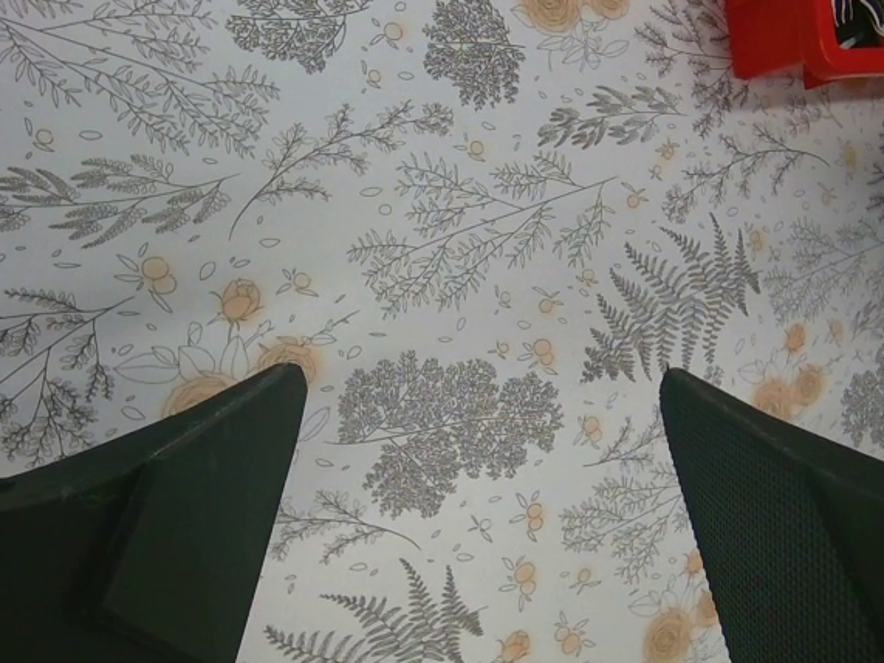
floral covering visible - YES
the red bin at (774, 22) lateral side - right
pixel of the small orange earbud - not in the image
